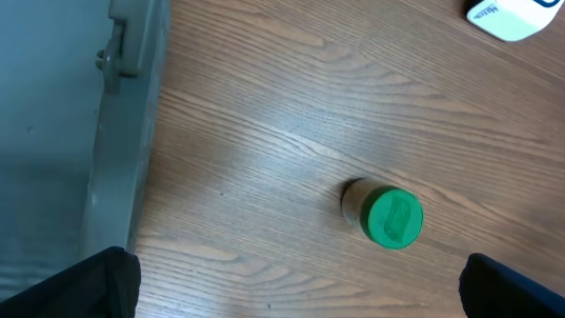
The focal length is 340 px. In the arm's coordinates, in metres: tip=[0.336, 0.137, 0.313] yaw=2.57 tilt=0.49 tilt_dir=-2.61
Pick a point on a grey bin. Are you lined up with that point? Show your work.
Grey bin: at (58, 114)
Spot straight below the gripper: (234, 168)
Offset right in the image ~ -0.185 m
Offset up in the image ~ 0.060 m
Image right, in the arm's axes = (cos(yaw), sin(yaw)) = (cos(2.57), sin(2.57)) = (-0.841, 0.541)
Image up, in the arm's axes = (-sin(yaw), cos(yaw)) = (-0.541, -0.841)
Move = offset right * image right + offset up * image up = -0.185 * (-0.841, 0.541) + 0.060 * (-0.541, -0.841) = (0.123, -0.151) m
Goal = tip + move = (0.336, 0.137) + (0.123, -0.151) = (0.459, -0.014) m
Length of the move = sqrt(0.123**2 + (-0.151)**2) = 0.195 m
Lined up (within 0.02 m)? 0.195 >= 0.02, so no
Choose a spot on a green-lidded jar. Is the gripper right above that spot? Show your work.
Green-lidded jar: at (383, 211)
Spot straight below the gripper: (234, 168)
Offset right in the image ~ 0.151 m
Offset up in the image ~ -0.040 m
Image right, in the arm's axes = (cos(yaw), sin(yaw)) = (cos(2.57), sin(2.57)) = (-0.841, 0.541)
Image up, in the arm's axes = (-sin(yaw), cos(yaw)) = (-0.541, -0.841)
Move = offset right * image right + offset up * image up = 0.151 * (-0.841, 0.541) + (-0.040) * (-0.541, -0.841) = (-0.105, 0.115) m
Goal = tip + move = (0.336, 0.137) + (-0.105, 0.115) = (0.231, 0.252) m
Length of the move = sqrt((-0.105)**2 + 0.115**2) = 0.156 m
Lined up (within 0.02 m)? 0.156 >= 0.02, so no
